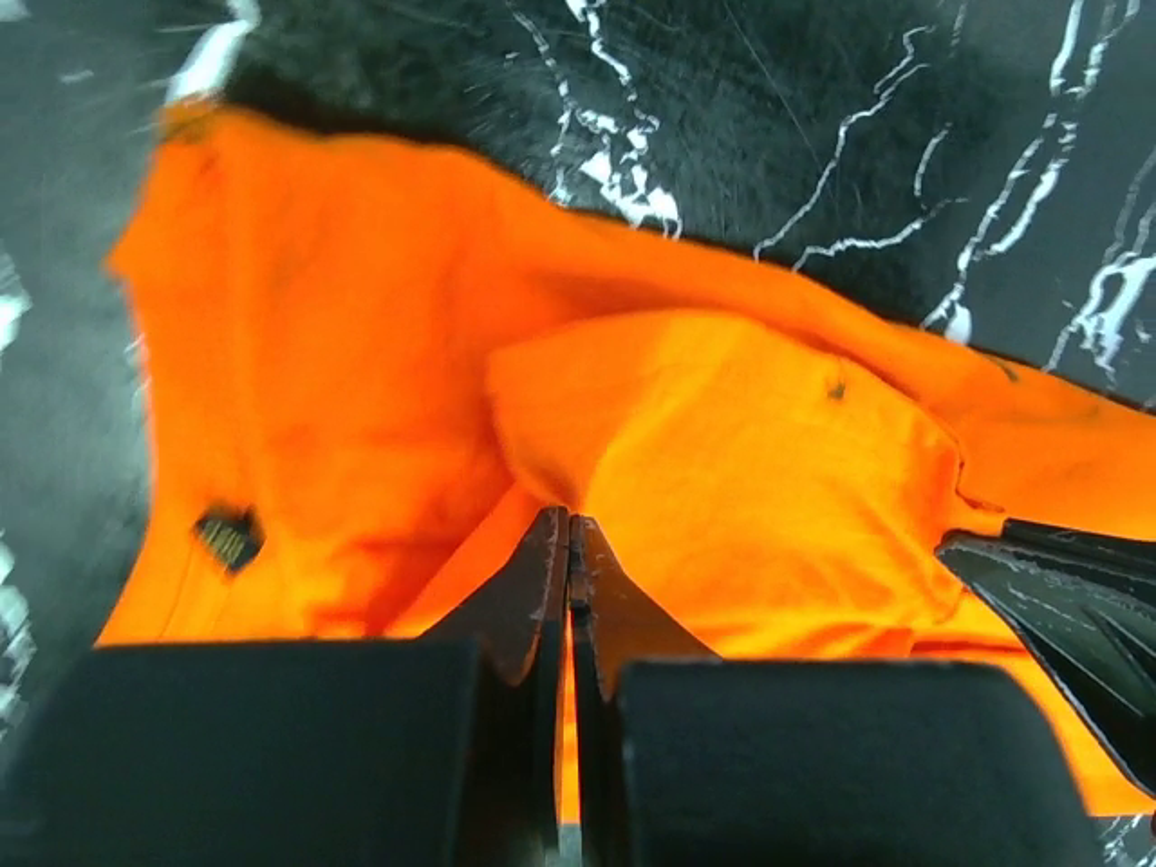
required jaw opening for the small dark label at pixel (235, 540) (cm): 1.3
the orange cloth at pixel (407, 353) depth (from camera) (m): 0.152
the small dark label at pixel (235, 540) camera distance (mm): 164
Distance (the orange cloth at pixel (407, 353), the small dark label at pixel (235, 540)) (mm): 62
